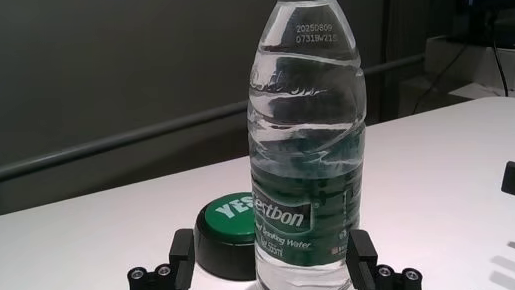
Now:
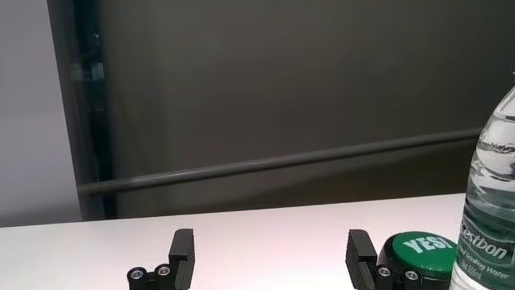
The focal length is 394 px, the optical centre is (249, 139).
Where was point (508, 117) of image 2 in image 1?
[274, 48]
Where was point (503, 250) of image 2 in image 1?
[299, 215]
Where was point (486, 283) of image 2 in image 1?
[289, 259]
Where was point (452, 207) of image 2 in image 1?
hidden
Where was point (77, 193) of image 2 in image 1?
out of view
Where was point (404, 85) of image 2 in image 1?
hidden
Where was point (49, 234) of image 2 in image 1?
out of view
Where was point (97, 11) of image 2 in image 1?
out of view
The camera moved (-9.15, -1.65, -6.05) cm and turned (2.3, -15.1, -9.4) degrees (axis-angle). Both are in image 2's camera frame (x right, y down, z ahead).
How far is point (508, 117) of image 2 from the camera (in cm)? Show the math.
In image 1: (274, 48)
Lens distortion: small
Without the rotation = (274, 48) rotated by (-2.3, 15.1, 9.4) degrees = (396, 74)
Disparity in x = 396 − 508 = -112 px
Pixels from centre = 396 − 249 = 147 px
Depth = (focal length × move right − pixels from centre × move ahead) / disparity = (394 × (-9.15) − 147 × (-6.05)) / (-112) = (-3605.1 − (-889.35)) / (-112) = -2715.75 / (-112) = 24.2 cm
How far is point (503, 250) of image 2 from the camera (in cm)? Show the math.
In image 1: (299, 215)
Lens distortion: small
Without the rotation = (299, 215) rotated by (-2.3, 15.1, 9.4) degrees = (395, 254)
Disparity in x = 395 − 503 = -108 px
Pixels from centre = 395 − 249 = 146 px
Depth = (focal length × move right − pixels from centre × move ahead) / disparity = (394 × (-9.15) − 146 × (-6.05)) / (-108) = (-3605.1 − (-883.3)) / (-108) = -2721.8 / (-108) = 25.2 cm
